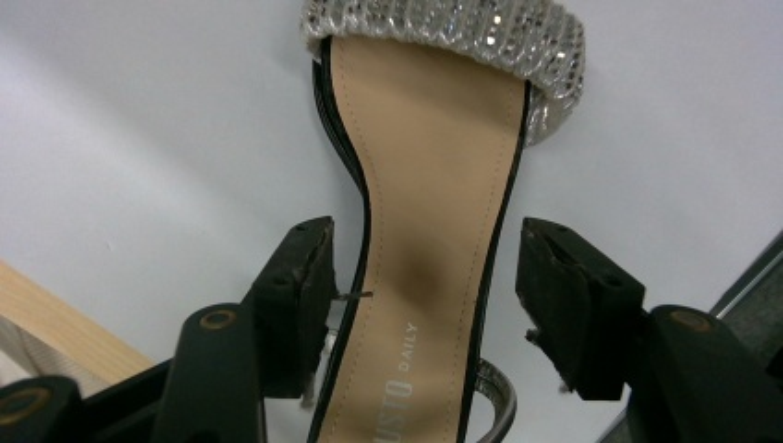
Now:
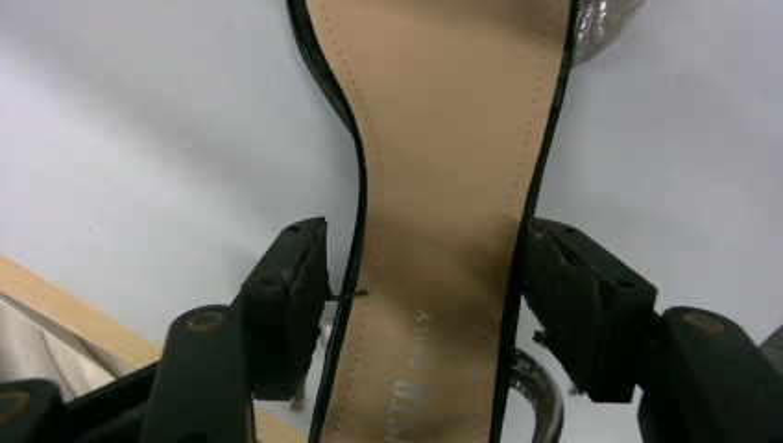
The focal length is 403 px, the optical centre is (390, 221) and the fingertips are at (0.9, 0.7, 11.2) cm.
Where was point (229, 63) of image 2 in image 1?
[258, 118]
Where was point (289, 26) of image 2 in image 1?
[312, 96]
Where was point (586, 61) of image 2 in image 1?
[533, 146]
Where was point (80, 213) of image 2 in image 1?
[99, 232]
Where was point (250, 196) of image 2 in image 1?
[259, 226]
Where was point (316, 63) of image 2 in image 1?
[335, 127]
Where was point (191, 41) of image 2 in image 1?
[227, 97]
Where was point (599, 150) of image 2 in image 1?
[542, 209]
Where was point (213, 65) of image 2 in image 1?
[244, 118]
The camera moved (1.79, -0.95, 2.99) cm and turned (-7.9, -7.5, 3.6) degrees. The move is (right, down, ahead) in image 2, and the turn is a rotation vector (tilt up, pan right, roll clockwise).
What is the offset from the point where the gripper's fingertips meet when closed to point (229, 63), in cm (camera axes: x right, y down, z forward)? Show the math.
Match in image 1: (258, 118)
Lens distortion: small
With the camera's turn undone = (258, 118) rotated by (7.9, 7.5, -3.6) degrees = (302, 68)
Disparity in x = 302 − 229 = 73 px
Pixels from centre = 302 − 390 = -88 px
Depth = (focal length × move right − pixels from centre × move ahead) / disparity = (403 × 1.79 − (-88) × 2.99) / 73 = (721.37 − (-263.12)) / 73 = 984.49 / 73 = 13.5 cm
Right of the camera = (x − centre x) × depth / focal length = (229 − 390) × 13.5 / 403 = -5.4 cm
Down from the camera = (y − centre y) × depth / focal length = (63 − 221) × 13.5 / 403 = -5.3 cm
From the fingertips = (right, down, depth) − fingertips = (-5.4, -5.3, 13.5) − (0.9, 0.7, 11.2) = (-6.3, -6.0, 2.3) cm
Between the fingers? no
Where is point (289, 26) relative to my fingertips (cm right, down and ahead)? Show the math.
Match in image 1: (312, 96)
Lens distortion: small
With the camera's turn undone = (312, 96) rotated by (7.9, 7.5, -3.6) degrees = (353, 39)
Disparity in x = 353 − 289 = 64 px
Pixels from centre = 353 − 390 = -37 px
Depth = (focal length × move right − pixels from centre × move ahead) / disparity = (403 × 1.79 − (-37) × 2.99) / 64 = (721.37 − (-110.63)) / 64 = 832 / 64 = 13.0 cm
Right of the camera = (x − centre x) × depth / focal length = (289 − 390) × 13.0 / 403 = -3.3 cm
Down from the camera = (y − centre y) × depth / focal length = (26 − 221) × 13.0 / 403 = -6.3 cm
From the fingertips = (right, down, depth) − fingertips = (-3.3, -6.3, 13.0) − (0.9, 0.7, 11.2) = (-4.2, -7.0, 1.8) cm
Between the fingers? no
